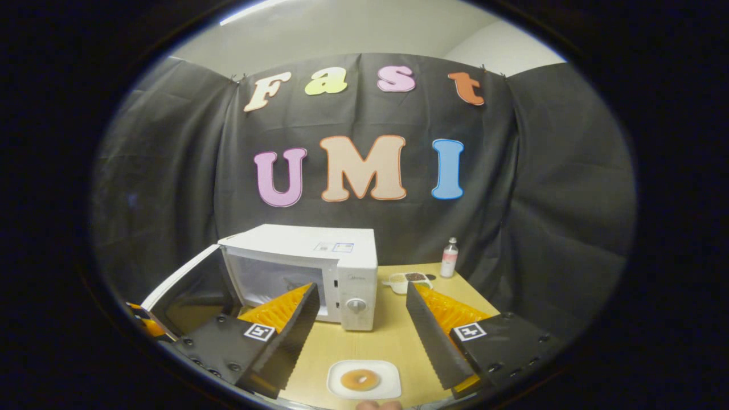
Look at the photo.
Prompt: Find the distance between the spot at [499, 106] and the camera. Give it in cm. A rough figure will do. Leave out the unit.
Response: 67

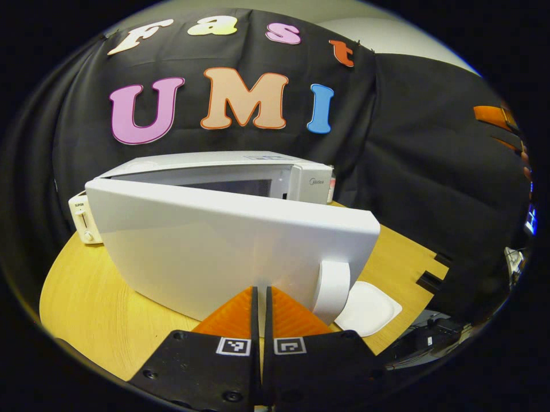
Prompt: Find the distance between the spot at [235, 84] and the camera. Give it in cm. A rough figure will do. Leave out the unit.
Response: 55

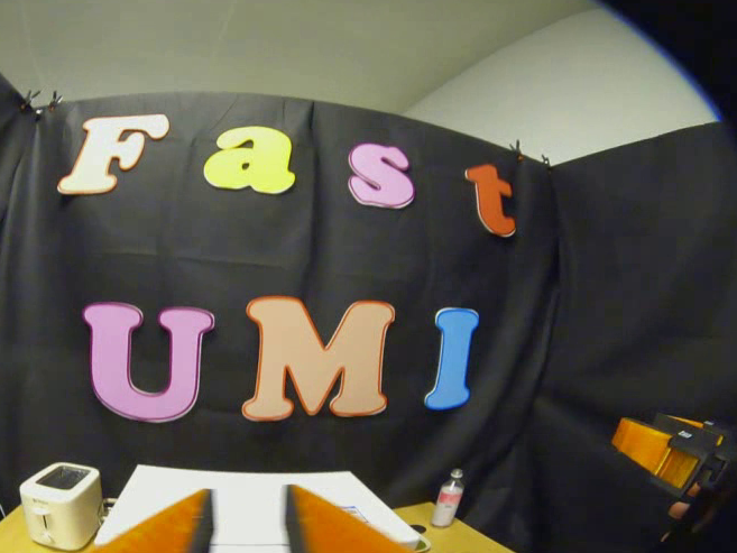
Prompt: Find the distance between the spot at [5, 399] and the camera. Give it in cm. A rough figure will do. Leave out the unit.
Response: 46

